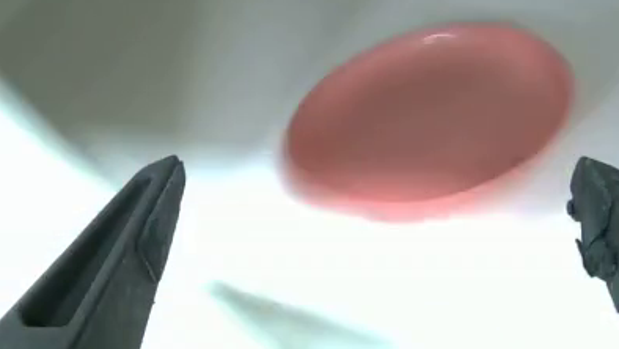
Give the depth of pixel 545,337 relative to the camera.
0.218 metres
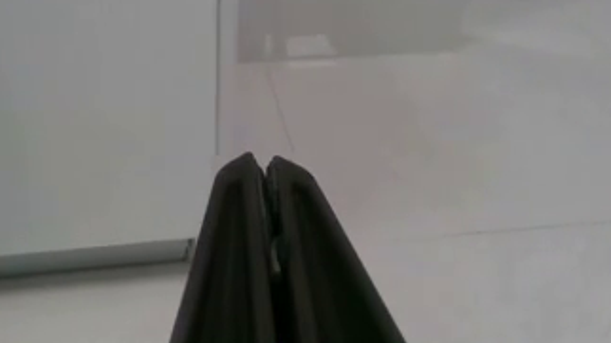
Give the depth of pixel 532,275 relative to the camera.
0.959 metres
